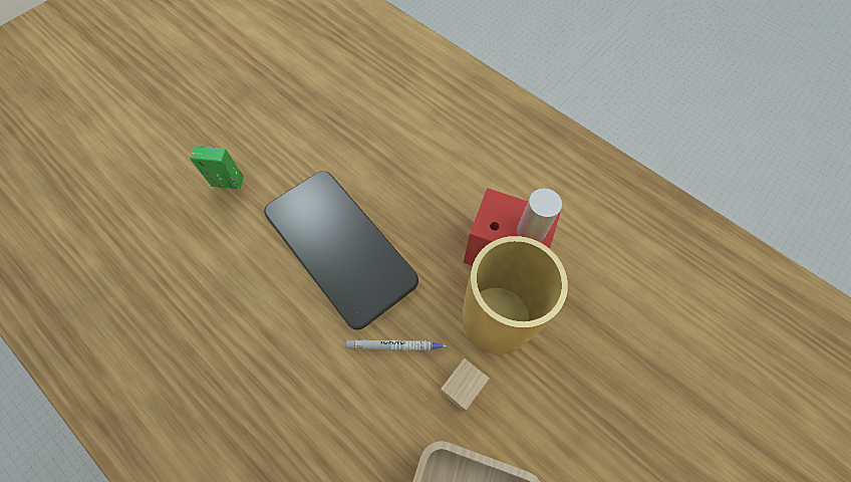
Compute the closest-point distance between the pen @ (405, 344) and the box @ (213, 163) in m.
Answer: 0.20 m
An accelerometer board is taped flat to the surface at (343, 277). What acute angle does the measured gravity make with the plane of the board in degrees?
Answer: 90°
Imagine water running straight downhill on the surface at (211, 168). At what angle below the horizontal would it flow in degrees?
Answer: 90°
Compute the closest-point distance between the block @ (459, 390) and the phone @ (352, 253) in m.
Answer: 0.08 m
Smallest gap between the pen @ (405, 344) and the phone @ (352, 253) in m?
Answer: 0.01 m
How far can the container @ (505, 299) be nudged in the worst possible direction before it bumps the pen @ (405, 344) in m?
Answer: 0.02 m
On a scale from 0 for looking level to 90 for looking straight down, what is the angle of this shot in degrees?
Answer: 65°
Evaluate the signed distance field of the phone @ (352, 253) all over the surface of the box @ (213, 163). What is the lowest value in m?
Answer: 0.04 m
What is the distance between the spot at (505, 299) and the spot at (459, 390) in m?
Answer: 0.09 m
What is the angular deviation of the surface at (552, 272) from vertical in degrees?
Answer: 0°
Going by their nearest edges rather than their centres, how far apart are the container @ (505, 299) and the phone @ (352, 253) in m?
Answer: 0.05 m
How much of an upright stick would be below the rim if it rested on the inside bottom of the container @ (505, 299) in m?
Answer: 0.10 m
